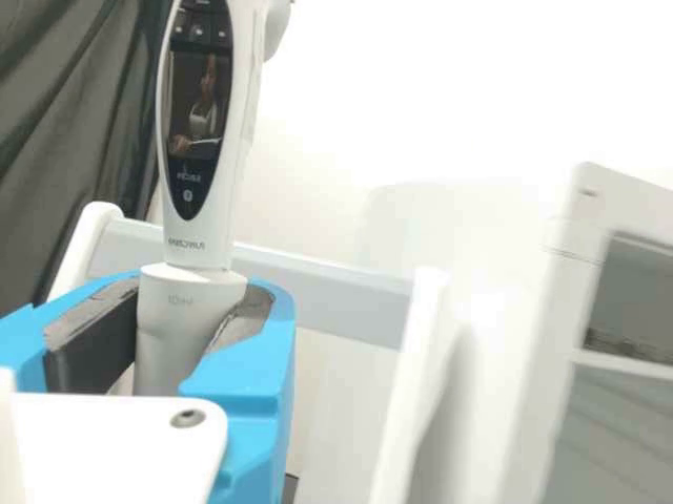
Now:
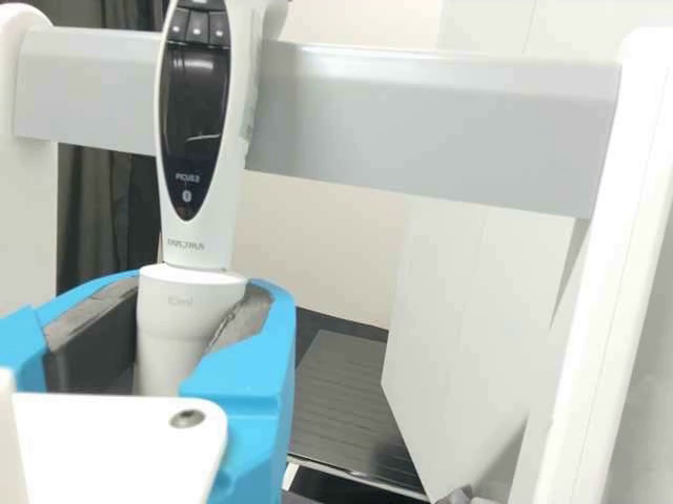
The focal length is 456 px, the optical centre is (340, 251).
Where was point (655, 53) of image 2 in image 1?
[426, 279]
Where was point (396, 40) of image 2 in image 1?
[336, 222]
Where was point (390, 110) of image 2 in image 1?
[312, 288]
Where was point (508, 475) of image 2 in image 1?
out of view
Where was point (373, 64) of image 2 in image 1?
[306, 265]
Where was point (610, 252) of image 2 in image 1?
[408, 367]
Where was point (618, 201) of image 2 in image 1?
[411, 343]
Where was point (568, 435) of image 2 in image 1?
[387, 467]
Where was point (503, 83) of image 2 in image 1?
[364, 282]
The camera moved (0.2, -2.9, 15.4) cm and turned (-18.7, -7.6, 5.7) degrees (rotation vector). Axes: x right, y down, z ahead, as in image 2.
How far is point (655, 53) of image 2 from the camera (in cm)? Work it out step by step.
Same point in image 1: (426, 279)
Lens distortion: small
Corrected for the turn = (426, 279) rotated by (18.7, 7.6, -5.7) degrees = (490, 113)
Disparity in x = 490 − 655 = -165 px
Pixels from centre = 490 − 340 = 150 px
Depth = (focal length × move right − pixels from centre × move ahead) ÷ disparity = (456 × 0.2 − 150 × 15.4) ÷ (-165) = (91.2 − 2310) ÷ (-165) = -2218.8 ÷ (-165) = 13.4 cm
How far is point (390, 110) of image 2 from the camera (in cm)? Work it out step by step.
Same point in image 1: (312, 288)
Lens distortion: small
Corrected for the turn = (312, 288) rotated by (18.7, 7.6, -5.7) degrees = (369, 136)
Disparity in y = 136 − 110 = 26 px
Pixels from centre = 136 − 251 = -115 px
Depth = (focal length × move down − pixels from centre × move ahead) ÷ disparity = (456 × (-2.9) − (-115) × 15.4) ÷ 26 = (-1322.4 − (-1771)) ÷ 26 = 448.6 ÷ 26 = 17.3 cm
